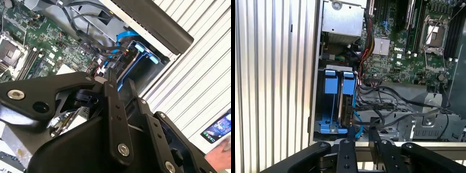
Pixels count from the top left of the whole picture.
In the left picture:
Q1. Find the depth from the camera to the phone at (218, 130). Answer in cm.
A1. around 54.8 cm

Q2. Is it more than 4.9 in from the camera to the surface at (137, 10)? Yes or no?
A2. yes

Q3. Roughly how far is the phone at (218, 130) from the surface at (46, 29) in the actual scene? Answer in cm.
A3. around 68.5 cm

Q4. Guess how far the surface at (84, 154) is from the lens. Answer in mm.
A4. around 63 mm

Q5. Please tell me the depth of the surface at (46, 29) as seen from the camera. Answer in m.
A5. around 0.369 m

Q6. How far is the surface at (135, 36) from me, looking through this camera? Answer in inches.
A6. around 9.2 in

